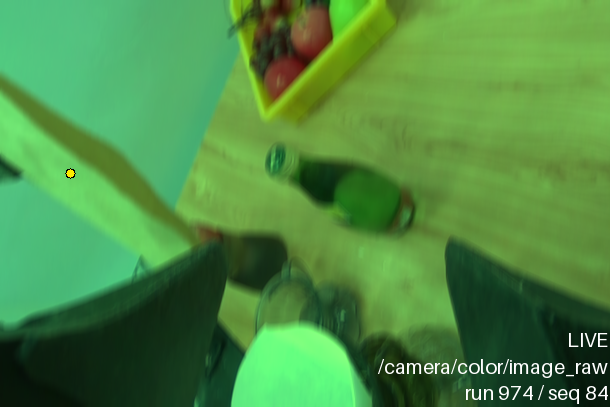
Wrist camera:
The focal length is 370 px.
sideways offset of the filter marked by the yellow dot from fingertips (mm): left 108
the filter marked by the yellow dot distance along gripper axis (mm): 28
